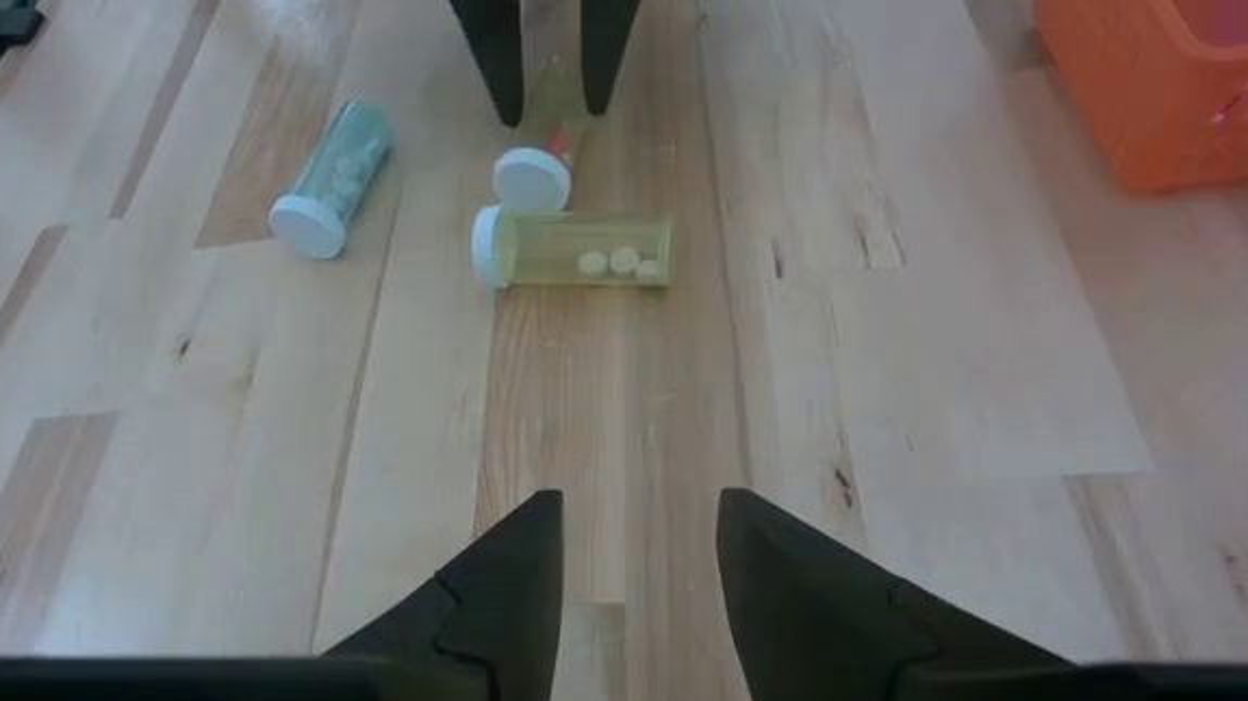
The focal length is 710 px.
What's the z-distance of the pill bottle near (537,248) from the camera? That's 0.233 m.
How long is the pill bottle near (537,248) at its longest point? close to 0.064 m
